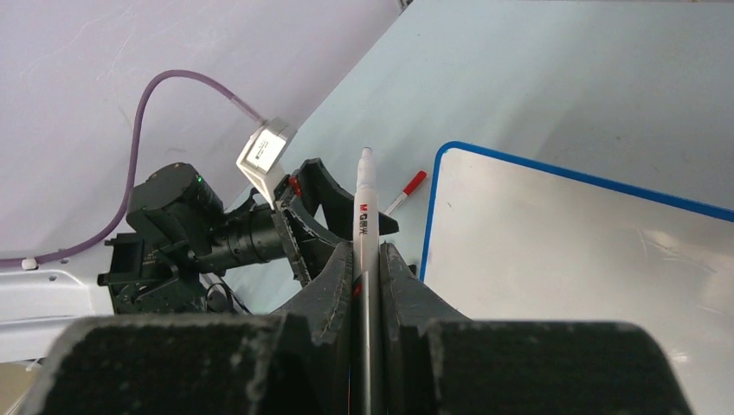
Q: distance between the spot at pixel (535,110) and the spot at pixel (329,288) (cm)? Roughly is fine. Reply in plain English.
Straight-line distance, the spot at pixel (535,110) to the spot at pixel (329,288): 52 cm.

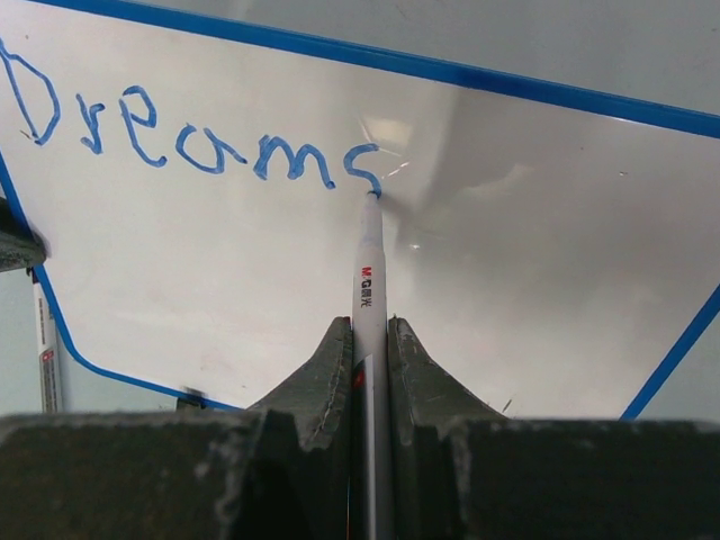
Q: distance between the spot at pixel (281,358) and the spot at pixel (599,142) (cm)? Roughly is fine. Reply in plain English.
Straight-line distance, the spot at pixel (281,358) to the spot at pixel (599,142): 18 cm.

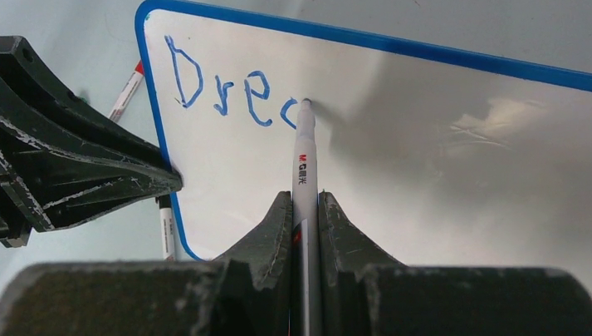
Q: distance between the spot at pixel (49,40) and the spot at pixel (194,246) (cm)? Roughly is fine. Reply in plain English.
Straight-line distance, the spot at pixel (49,40) to the spot at pixel (194,246): 35 cm.

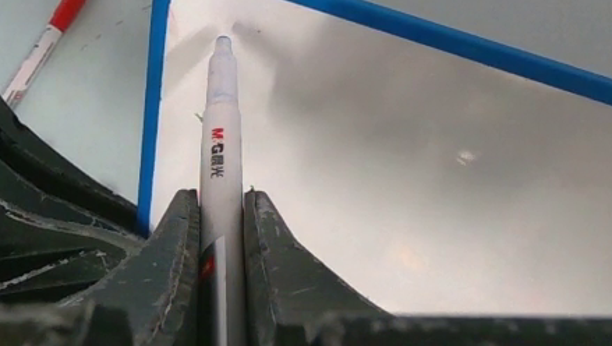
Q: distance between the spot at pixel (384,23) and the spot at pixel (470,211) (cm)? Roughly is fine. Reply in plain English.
Straight-line distance, the spot at pixel (384,23) to the spot at pixel (470,211): 7 cm.

